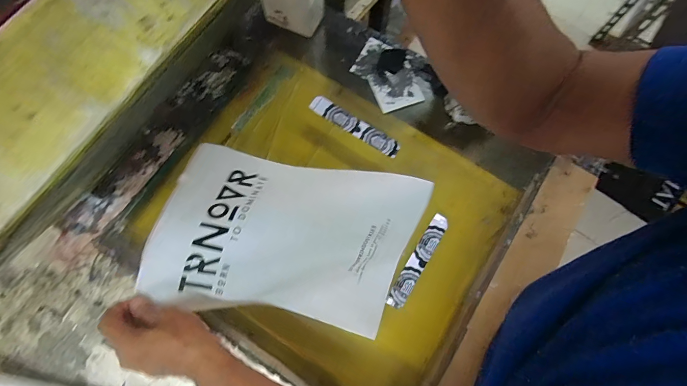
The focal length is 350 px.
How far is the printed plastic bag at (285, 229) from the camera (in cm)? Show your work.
Opposite edges: (154, 223), (398, 263)
True size: about 34.6 cm
Size in pixels = sqrt((398 - 154)^2 + (263 - 223)^2) = 247 px
Distance from the camera = focal length * true size / size in pixels = 350 * 34.6 / 247 = 49.0 cm
